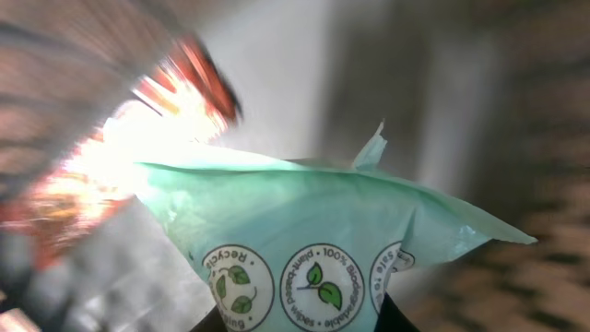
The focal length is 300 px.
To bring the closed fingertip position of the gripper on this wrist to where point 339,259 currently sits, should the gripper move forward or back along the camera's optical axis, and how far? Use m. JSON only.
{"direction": "back", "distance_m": 0.034}

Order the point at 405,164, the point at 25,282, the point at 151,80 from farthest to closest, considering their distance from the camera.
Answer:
the point at 25,282 → the point at 405,164 → the point at 151,80

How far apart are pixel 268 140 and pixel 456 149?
0.12 meters

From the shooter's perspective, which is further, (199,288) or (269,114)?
(199,288)

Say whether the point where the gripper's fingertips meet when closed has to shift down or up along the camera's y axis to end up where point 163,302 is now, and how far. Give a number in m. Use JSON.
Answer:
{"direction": "down", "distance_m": 0.069}

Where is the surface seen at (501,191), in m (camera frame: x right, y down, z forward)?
(0.135, 0.016, 0.195)

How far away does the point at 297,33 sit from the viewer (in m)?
0.17

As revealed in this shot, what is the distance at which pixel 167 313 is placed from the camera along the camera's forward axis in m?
0.23

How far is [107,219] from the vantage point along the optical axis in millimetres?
205

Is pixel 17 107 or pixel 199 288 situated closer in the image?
pixel 17 107

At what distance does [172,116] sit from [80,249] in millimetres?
128

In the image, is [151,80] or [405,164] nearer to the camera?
[151,80]

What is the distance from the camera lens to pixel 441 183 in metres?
0.20

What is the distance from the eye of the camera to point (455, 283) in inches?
7.85

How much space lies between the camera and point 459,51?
0.18 m

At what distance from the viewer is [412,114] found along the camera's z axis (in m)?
0.18

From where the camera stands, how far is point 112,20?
168 millimetres

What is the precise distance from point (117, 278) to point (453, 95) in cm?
26.3

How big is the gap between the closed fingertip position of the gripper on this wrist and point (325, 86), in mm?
120

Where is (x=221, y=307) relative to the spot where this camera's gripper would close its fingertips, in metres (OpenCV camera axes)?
(-0.015, -0.005, -0.034)

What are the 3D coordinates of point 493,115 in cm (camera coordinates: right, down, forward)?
(12.2, -3.1, 18.5)

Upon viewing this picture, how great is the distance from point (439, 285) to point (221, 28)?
0.22m

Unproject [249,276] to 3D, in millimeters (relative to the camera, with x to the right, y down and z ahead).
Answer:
(-10, 23, 61)

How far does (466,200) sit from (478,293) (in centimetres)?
5.8

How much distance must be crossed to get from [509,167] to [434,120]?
5.9cm

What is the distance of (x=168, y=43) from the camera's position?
0.556 feet

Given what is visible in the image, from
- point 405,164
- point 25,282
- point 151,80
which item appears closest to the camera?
point 151,80
